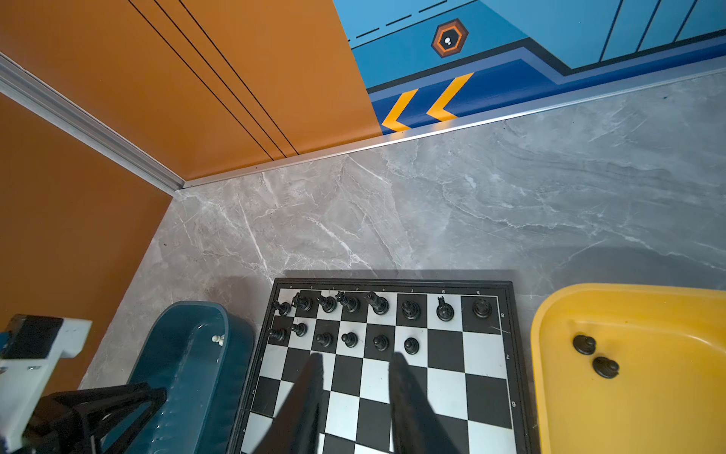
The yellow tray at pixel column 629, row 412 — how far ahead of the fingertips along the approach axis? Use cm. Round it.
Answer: About 5 cm
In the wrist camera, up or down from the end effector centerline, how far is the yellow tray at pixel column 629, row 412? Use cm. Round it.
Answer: Down 13 cm
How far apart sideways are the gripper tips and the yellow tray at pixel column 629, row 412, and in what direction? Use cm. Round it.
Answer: Right 22 cm
